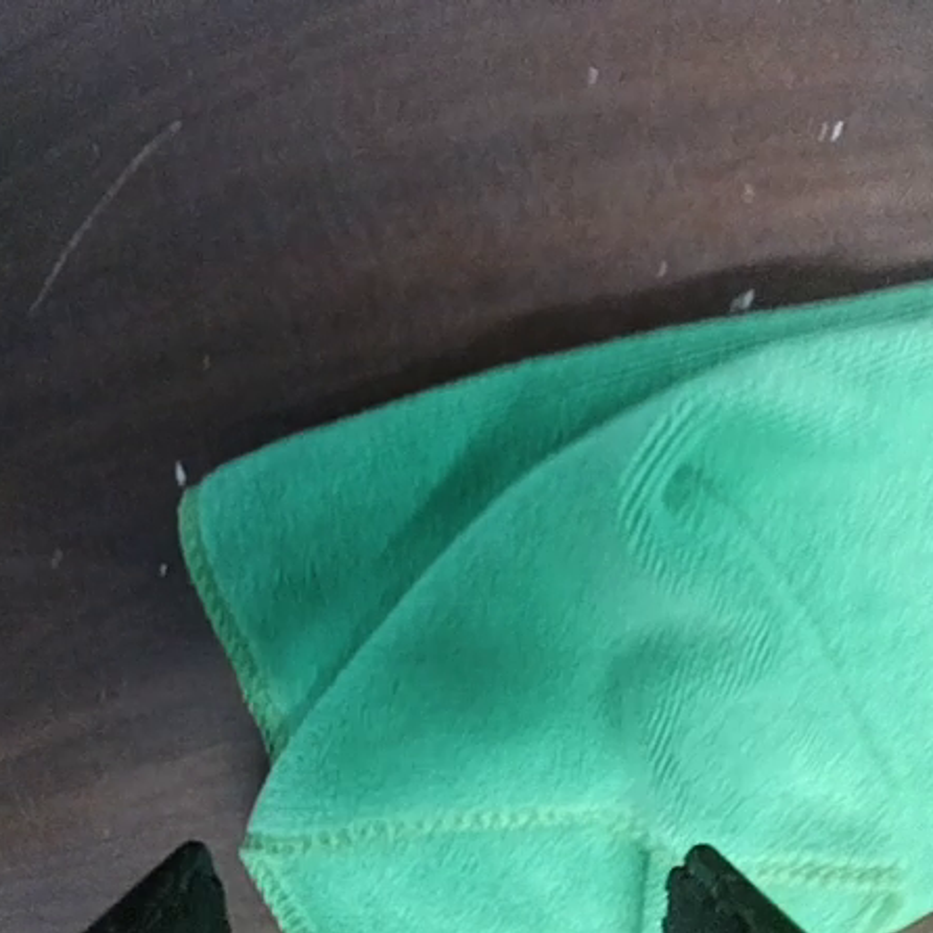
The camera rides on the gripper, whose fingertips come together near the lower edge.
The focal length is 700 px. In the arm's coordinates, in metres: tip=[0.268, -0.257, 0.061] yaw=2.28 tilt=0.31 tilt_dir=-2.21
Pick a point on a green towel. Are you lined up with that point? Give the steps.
Green towel: at (735, 584)
Spot straight below the gripper: (459, 780)
Gap right in the image ≈ 0.047 m
Gap up in the image ≈ 0.040 m
Image right, in the arm's axes = (cos(yaw), sin(yaw)) = (cos(2.28), sin(2.28)) = (-0.651, 0.759)
Image up, in the arm's axes = (-sin(yaw), cos(yaw)) = (-0.759, -0.651)
Move = gap right × image right + gap up × image up = 0.047 × (-0.651, 0.759) + 0.040 × (-0.759, -0.651) = (-0.061, 0.010) m
Target = tip + move = (0.268, -0.257) + (-0.061, 0.010) = (0.207, -0.247) m
Distance to move = √((-0.061)² + 0.010²) = 0.062 m
Lined up (within 0.02 m)? 0.062 ≥ 0.02, so no
